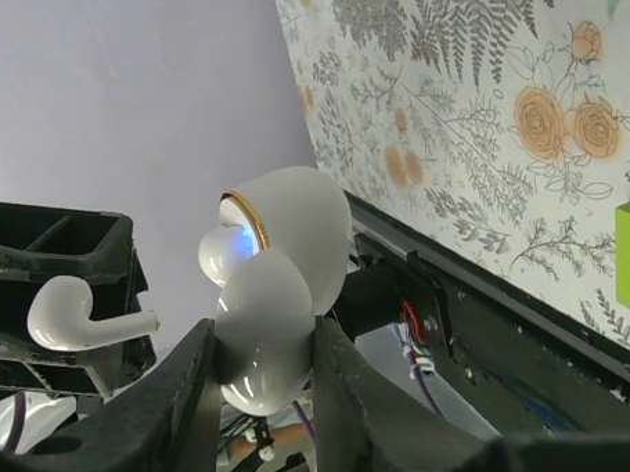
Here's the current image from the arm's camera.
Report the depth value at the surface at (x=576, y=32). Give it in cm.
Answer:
~27.6 centimeters
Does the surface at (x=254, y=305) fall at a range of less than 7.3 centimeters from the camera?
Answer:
no
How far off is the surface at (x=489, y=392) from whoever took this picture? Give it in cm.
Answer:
~48.9 centimeters
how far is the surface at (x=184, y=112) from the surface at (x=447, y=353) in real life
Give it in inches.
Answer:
~19.1 inches
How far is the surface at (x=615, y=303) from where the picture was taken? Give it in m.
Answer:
~0.314 meters
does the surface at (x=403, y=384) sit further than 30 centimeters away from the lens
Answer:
yes
